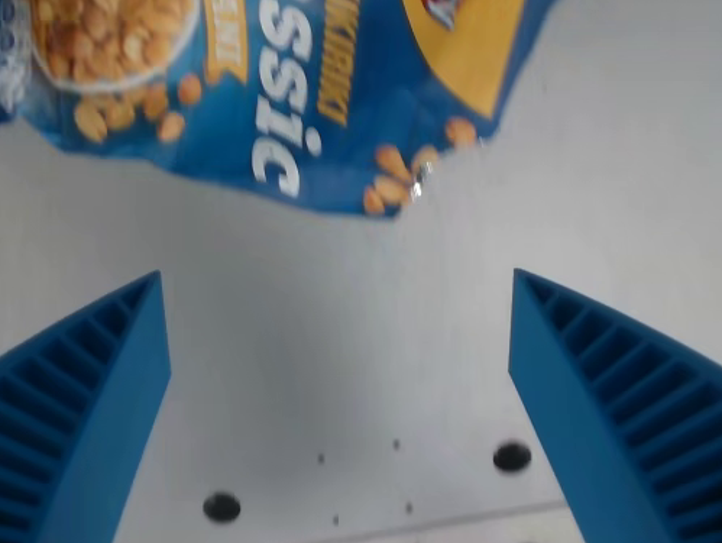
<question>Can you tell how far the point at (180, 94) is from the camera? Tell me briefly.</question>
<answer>From the viewpoint of this photo, the point at (180, 94) is 334 mm away.</answer>
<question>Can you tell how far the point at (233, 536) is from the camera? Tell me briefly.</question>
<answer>From the viewpoint of this photo, the point at (233, 536) is 424 mm away.</answer>
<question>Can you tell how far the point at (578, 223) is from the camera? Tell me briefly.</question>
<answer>From the viewpoint of this photo, the point at (578, 223) is 367 mm away.</answer>
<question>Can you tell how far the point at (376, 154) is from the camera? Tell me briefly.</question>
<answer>From the viewpoint of this photo, the point at (376, 154) is 322 mm away.</answer>
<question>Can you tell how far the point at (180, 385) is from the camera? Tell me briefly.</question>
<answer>From the viewpoint of this photo, the point at (180, 385) is 392 mm away.</answer>
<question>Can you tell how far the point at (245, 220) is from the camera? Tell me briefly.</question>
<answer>From the viewpoint of this photo, the point at (245, 220) is 363 mm away.</answer>
